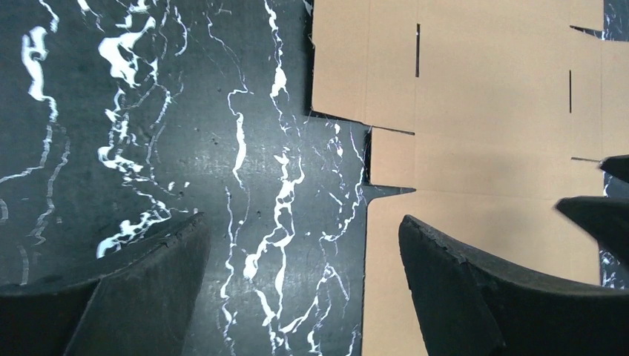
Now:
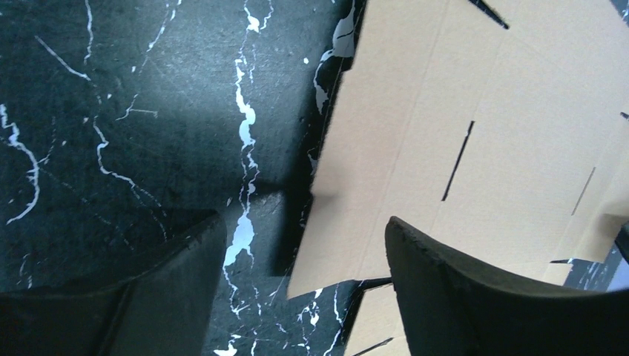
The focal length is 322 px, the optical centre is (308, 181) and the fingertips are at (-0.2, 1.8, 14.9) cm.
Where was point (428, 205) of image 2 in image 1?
[405, 79]
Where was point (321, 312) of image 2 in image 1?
[344, 147]
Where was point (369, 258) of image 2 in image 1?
[369, 108]
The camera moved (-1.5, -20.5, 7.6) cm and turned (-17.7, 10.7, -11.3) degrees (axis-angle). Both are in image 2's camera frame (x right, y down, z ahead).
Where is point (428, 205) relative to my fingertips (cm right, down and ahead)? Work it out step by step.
In image 1: (405, 79)
Lens distortion: small
With the camera's turn undone = (405, 79) rotated by (17.7, -10.7, 11.3) degrees = (382, -19)
Disparity in y = -19 − 205 = -224 px
Pixels from centre = -19 − 181 = -200 px
Depth = (focal length × move down − pixels from centre × move ahead) / disparity = (322 × (-20.5) − (-200) × 7.6) / (-224) = (-6601 − (-1520)) / (-224) = -5081 / (-224) = 22.7 cm
Right of the camera = (x − centre x) × depth / focal length = (428 − 308) × 22.7 / 322 = 8.5 cm
Down from the camera = (y − centre y) × depth / focal length = (205 − 181) × 22.7 / 322 = 1.7 cm
Offset = (right, down, depth) − fingertips = (8.5, 1.7, 22.7) − (-0.2, 1.8, 14.9) = (8.7, -0.1, 7.8) cm
Is that point where the fingertips would close? no
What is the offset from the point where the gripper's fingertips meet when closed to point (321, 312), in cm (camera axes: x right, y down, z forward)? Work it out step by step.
In image 1: (344, 147)
Lens distortion: small
With the camera's turn undone = (344, 147) rotated by (17.7, -10.7, 11.3) degrees = (301, 43)
Disparity in y = 43 − 312 = -269 px
Pixels from centre = 43 − 181 = -138 px
Depth = (focal length × move down − pixels from centre × move ahead) / disparity = (322 × (-20.5) − (-138) × 7.6) / (-269) = (-6601 − (-1048.8)) / (-269) = -5552.2 / (-269) = 20.6 cm
Right of the camera = (x − centre x) × depth / focal length = (321 − 308) × 20.6 / 322 = 0.8 cm
Down from the camera = (y − centre y) × depth / focal length = (312 − 181) × 20.6 / 322 = 8.4 cm
Offset = (right, down, depth) − fingertips = (0.8, 8.4, 20.6) − (-0.2, 1.8, 14.9) = (1.0, 6.6, 5.7) cm
Is that point where the fingertips would close? no
